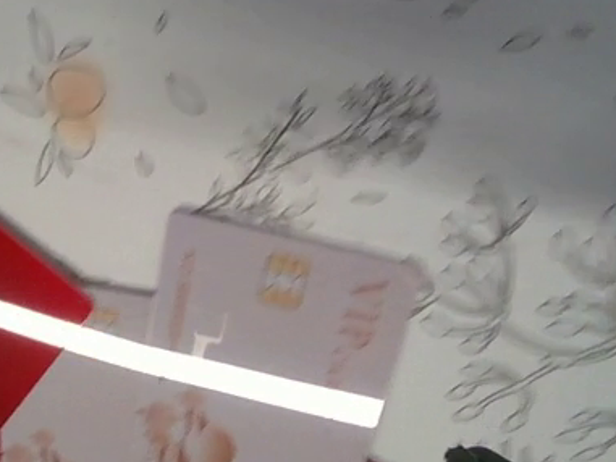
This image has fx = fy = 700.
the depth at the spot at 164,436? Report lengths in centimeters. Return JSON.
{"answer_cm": 16.5}
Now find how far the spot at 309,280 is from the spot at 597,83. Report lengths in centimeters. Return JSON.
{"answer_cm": 6.4}
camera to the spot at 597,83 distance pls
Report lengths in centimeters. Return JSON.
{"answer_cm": 13.5}
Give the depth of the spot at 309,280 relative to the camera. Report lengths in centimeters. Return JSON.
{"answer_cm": 15.2}
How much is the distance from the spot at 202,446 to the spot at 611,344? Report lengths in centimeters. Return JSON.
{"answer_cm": 9.0}
